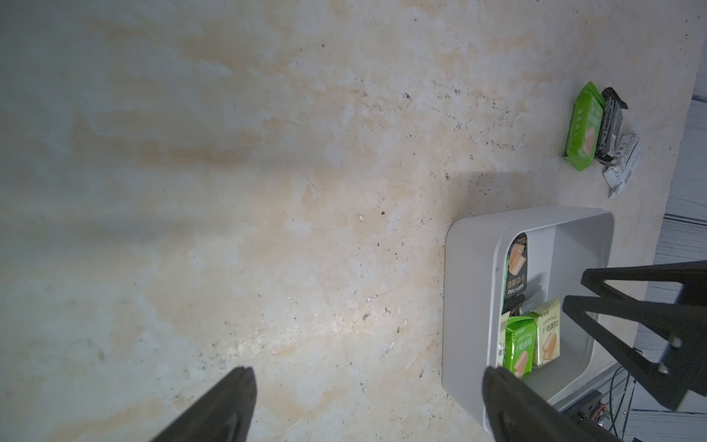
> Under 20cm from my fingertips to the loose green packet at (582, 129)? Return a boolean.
false
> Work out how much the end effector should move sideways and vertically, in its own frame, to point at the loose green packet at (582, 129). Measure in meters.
The sideways and vertical offset from the gripper's axis to the loose green packet at (582, 129) is 0.255m to the right and 0.053m up.
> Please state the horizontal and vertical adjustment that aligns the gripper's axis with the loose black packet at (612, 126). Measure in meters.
Aligning the claw with the loose black packet at (612, 126) in gripper coordinates takes 0.318m to the right and 0.054m up.
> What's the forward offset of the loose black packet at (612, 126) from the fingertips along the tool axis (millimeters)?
264mm or so.
